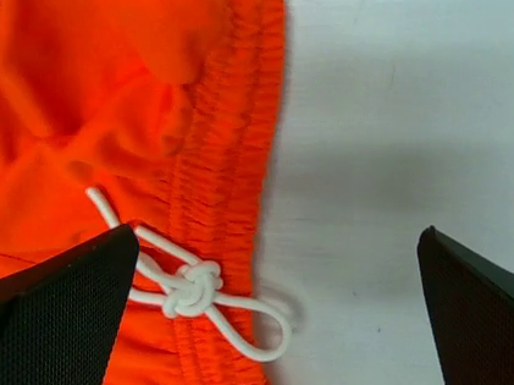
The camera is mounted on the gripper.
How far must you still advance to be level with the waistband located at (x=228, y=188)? That'd be 6.9 centimeters.
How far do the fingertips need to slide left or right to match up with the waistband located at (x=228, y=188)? Just about 2.8 centimeters left.
